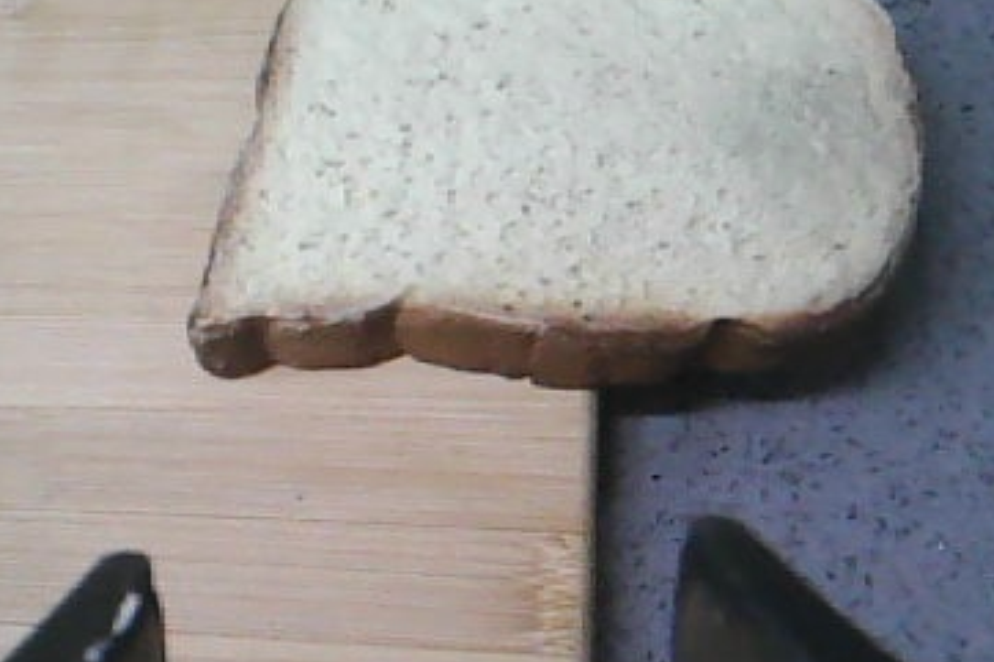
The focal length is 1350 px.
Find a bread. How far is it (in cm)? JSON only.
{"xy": [567, 163], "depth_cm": 27.0}
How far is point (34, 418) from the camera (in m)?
0.271
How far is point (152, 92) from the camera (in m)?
0.321
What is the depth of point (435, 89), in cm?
28.5
